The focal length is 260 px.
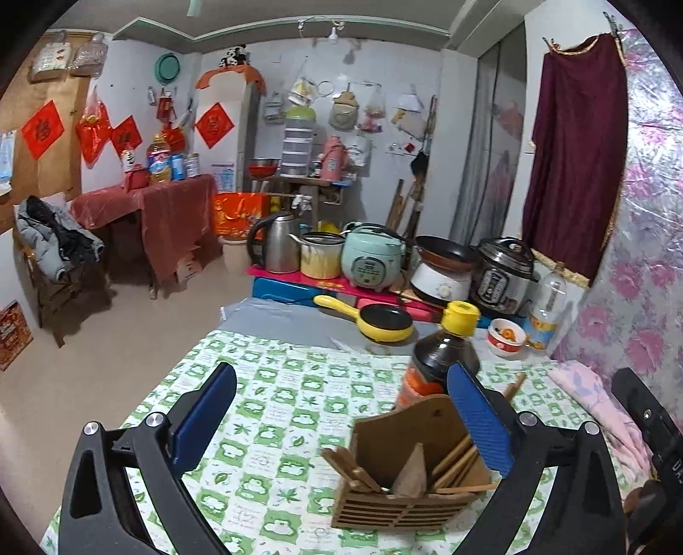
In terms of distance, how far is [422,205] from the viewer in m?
2.107

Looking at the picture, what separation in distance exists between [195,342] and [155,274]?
0.569m

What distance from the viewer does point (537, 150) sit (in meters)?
0.766

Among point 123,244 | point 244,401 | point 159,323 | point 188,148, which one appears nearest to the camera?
point 244,401

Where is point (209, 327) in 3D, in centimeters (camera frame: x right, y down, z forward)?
(-76.1, 20.8, 135.8)

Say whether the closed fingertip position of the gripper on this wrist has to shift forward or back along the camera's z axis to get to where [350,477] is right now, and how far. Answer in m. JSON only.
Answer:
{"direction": "forward", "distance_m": 0.029}

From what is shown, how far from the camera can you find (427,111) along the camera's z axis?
1.841 m

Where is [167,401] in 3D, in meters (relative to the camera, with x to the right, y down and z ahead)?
(-0.306, 0.193, 0.355)

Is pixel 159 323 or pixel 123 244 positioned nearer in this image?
pixel 159 323

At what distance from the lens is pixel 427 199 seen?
2.075 metres

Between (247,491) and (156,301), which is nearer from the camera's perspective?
(247,491)

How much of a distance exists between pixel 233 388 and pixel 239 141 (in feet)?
7.840

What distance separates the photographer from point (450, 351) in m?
0.229

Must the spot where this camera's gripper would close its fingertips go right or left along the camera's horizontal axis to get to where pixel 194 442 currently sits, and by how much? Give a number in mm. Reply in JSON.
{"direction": "left", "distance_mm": 49}

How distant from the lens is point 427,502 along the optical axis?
18.3 centimetres

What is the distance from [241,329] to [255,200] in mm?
1465

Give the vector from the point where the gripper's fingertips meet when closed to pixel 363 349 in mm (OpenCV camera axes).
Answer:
(49, 106, 490)

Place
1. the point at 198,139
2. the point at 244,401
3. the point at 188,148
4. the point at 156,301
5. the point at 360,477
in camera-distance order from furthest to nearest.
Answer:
1. the point at 188,148
2. the point at 198,139
3. the point at 156,301
4. the point at 244,401
5. the point at 360,477

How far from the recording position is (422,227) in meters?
2.193

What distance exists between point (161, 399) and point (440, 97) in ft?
8.152

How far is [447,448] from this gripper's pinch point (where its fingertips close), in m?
0.202

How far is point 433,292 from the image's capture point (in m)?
0.864

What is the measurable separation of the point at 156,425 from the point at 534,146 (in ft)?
4.427

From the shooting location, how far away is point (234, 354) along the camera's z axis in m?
0.525

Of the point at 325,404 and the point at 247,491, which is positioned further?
the point at 325,404

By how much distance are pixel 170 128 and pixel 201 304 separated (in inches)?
77.73

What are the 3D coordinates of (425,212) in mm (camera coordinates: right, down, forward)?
(717, -679, 2125)
